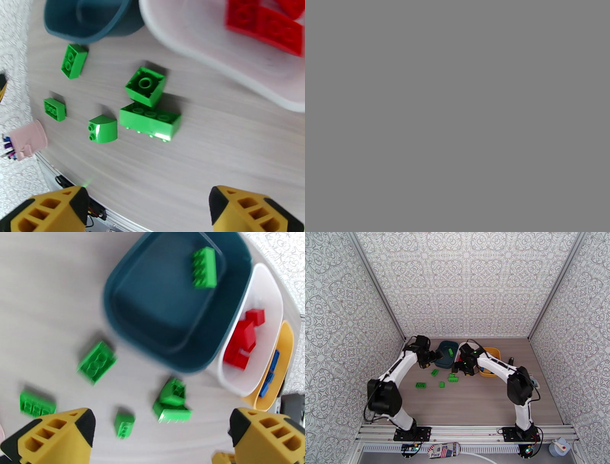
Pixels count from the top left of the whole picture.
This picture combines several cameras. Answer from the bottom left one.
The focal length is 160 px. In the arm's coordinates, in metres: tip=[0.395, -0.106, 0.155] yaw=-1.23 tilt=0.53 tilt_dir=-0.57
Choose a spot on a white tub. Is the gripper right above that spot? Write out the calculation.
White tub: at (263, 285)
Where the gripper would land: (114, 364)
Error right in the picture ~ 0.294 m
Error up in the picture ~ 0.148 m
Picture right, in the arm's axes = (cos(yaw), sin(yaw)) = (cos(-1.23), sin(-1.23)) = (0.334, -0.942)
Picture up, in the arm's axes = (-sin(yaw), cos(yaw)) = (0.942, 0.334)
Move = error right * picture right + error up * picture up = 0.294 * (0.334, -0.942) + 0.148 * (0.942, 0.334) = (0.238, -0.228) m
Target = tip + move = (0.395, -0.106) + (0.238, -0.228) = (0.633, -0.334) m
Distance to move = sqrt(0.238**2 + (-0.228)**2) = 0.330 m
Lined up (within 0.02 m)? 0.330 >= 0.02, so no
